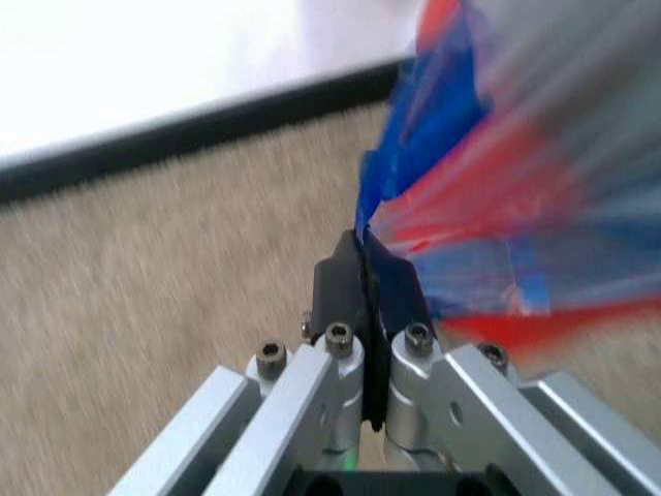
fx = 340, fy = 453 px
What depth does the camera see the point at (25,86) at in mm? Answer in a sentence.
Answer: From the lens, the point at (25,86) is about 345 millimeters away.
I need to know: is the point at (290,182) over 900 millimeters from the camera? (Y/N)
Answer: N.
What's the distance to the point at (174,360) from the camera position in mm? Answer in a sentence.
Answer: Looking through the camera, the point at (174,360) is about 350 millimeters away.
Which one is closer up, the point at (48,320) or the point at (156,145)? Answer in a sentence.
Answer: For the point at (48,320) versus the point at (156,145), closer to the camera is the point at (48,320).
